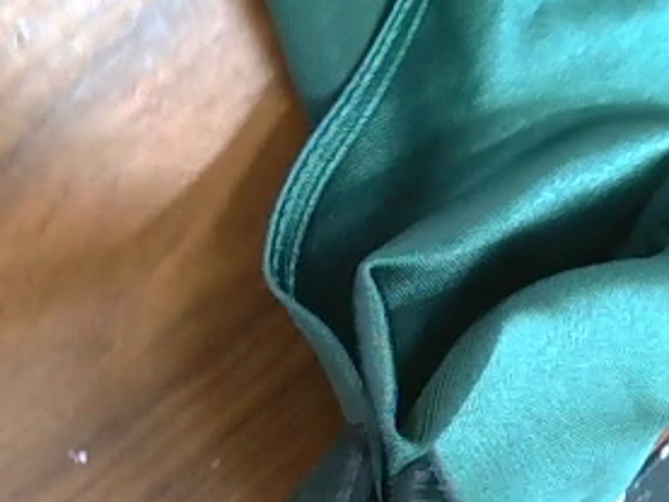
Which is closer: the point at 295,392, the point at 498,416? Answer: point at 498,416
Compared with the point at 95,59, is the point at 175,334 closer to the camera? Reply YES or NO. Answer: NO.
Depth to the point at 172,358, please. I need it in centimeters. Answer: 18.9
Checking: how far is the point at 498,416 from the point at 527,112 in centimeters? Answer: 6.3
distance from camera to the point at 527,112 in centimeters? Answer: 18.7
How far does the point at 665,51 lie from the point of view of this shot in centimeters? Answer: 19.2
